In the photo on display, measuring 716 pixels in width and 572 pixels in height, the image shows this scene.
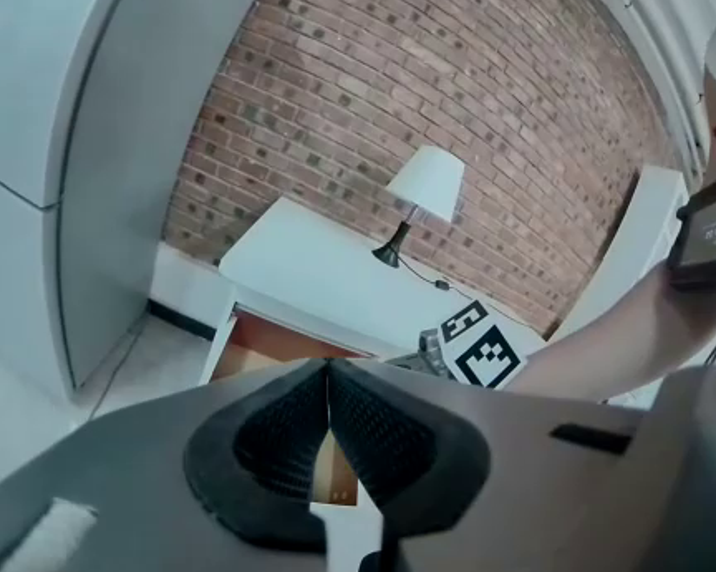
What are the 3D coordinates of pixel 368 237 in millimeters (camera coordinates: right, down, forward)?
(45, -187, 975)

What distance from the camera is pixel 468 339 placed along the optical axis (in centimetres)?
22.2

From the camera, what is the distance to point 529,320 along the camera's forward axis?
1406mm

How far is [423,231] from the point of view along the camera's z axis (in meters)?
1.001

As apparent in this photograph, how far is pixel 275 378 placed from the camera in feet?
0.286

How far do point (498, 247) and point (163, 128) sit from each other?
4.451 feet

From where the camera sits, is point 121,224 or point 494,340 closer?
point 494,340

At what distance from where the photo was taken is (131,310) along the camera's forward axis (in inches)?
30.07

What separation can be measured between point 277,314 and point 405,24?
1.021 meters

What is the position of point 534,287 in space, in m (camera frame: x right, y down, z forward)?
(0.970, 0.042, 1.283)

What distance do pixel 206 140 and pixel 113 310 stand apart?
2.246ft

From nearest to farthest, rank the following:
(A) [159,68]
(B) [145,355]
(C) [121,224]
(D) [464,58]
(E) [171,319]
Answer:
(A) [159,68]
(C) [121,224]
(D) [464,58]
(B) [145,355]
(E) [171,319]

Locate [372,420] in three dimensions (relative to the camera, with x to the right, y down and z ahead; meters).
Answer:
(0.006, 0.047, 0.087)

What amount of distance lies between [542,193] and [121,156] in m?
1.554

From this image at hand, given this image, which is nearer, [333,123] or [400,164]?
[333,123]

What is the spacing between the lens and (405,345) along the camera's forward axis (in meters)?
0.442

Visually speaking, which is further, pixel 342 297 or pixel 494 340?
pixel 342 297

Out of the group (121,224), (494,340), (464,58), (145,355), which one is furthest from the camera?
(145,355)

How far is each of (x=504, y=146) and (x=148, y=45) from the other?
1207 mm

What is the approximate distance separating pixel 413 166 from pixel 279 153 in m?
0.464

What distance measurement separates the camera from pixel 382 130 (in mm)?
778

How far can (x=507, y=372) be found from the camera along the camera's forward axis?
0.222m

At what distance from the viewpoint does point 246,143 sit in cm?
72.0
